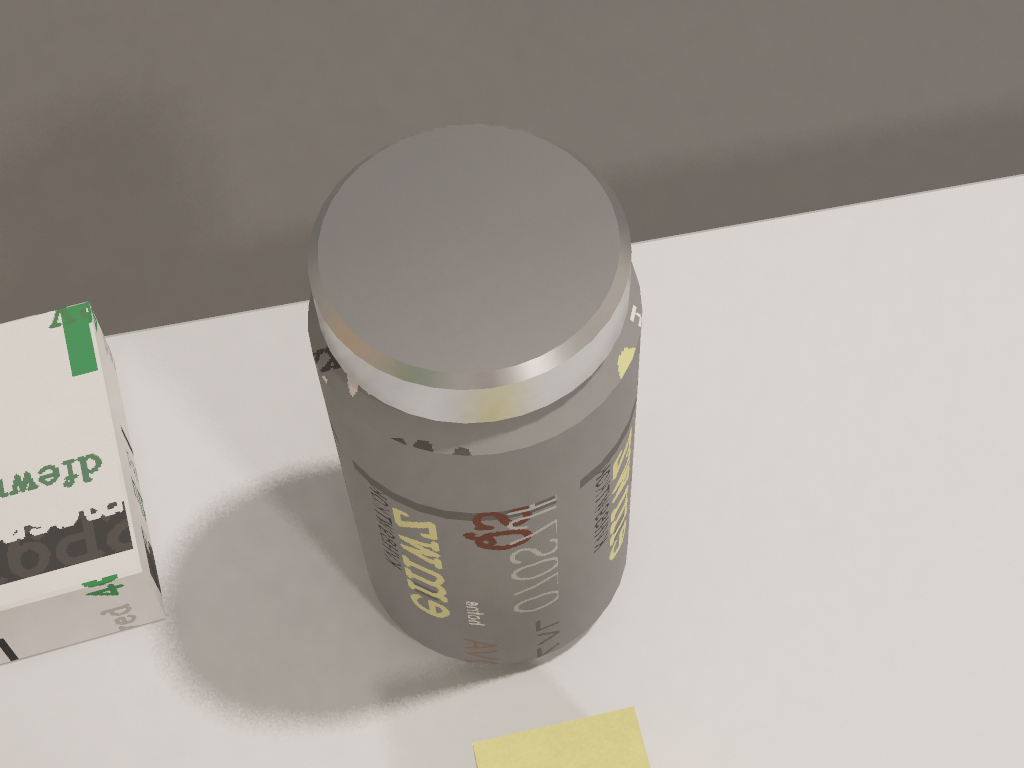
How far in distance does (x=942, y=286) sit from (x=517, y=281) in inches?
7.07

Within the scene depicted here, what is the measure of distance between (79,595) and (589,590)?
4.34 inches

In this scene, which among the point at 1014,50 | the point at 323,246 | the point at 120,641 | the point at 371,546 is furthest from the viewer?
the point at 1014,50

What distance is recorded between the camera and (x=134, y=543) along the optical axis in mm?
367

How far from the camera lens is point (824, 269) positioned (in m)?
0.430

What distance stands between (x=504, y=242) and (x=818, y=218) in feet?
0.567

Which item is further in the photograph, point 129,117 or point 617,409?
point 129,117

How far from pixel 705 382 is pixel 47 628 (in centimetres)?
16.5

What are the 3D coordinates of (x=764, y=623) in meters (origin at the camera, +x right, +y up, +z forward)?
(0.057, -0.054, 0.381)

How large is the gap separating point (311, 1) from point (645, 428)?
16.7 centimetres

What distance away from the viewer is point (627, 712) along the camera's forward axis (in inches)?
13.28

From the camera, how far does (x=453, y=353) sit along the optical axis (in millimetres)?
276

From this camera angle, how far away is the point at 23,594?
1.186ft

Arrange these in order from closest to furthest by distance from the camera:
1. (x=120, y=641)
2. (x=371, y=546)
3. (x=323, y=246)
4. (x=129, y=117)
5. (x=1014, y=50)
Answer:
1. (x=323, y=246)
2. (x=371, y=546)
3. (x=120, y=641)
4. (x=129, y=117)
5. (x=1014, y=50)

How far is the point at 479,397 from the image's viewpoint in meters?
0.277

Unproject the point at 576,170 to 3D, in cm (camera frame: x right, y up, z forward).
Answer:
(1.1, 3.7, 29.4)

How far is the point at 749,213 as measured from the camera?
2.016 ft

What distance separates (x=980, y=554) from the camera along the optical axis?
1.274ft

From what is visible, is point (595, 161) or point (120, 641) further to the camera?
point (595, 161)

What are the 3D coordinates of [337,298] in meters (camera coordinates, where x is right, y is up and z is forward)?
(-0.029, 0.014, 0.282)

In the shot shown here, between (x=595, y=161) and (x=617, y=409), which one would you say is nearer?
(x=617, y=409)

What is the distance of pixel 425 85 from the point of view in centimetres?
52.2

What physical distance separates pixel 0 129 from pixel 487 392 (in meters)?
0.282
